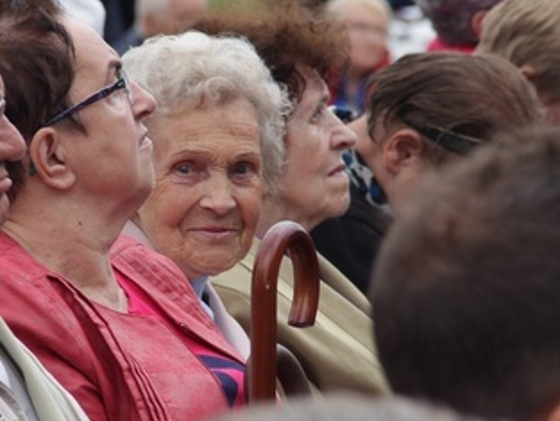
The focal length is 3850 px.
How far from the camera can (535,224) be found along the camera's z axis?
4.49 m

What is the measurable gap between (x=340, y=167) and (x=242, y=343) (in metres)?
0.80

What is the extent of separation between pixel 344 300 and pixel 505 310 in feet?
17.0

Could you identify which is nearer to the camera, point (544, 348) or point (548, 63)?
point (544, 348)

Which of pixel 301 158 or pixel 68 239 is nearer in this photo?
pixel 68 239

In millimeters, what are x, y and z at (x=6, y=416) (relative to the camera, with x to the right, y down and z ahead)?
(-511, 384, 7174)

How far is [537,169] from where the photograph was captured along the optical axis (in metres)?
4.62

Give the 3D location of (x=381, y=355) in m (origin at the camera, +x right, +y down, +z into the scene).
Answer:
(0.12, 0.18, 4.67)

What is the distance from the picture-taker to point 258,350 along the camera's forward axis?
769cm

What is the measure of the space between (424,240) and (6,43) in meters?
4.07

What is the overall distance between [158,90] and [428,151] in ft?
2.40

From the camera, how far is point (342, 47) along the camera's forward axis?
10601mm

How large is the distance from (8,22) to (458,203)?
405 cm

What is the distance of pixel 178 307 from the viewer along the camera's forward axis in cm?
888

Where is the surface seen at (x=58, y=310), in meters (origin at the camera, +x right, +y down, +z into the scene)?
(-0.46, 0.21, 8.05)

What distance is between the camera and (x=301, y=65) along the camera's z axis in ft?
34.0

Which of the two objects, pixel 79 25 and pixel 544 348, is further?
pixel 79 25

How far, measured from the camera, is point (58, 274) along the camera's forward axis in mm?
8257

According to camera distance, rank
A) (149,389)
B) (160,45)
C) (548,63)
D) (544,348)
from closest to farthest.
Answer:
(544,348), (149,389), (160,45), (548,63)

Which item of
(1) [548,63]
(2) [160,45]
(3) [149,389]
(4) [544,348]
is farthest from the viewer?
(1) [548,63]

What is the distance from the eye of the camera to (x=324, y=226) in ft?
34.3

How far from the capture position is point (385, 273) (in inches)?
182

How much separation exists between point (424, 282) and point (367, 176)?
224 inches
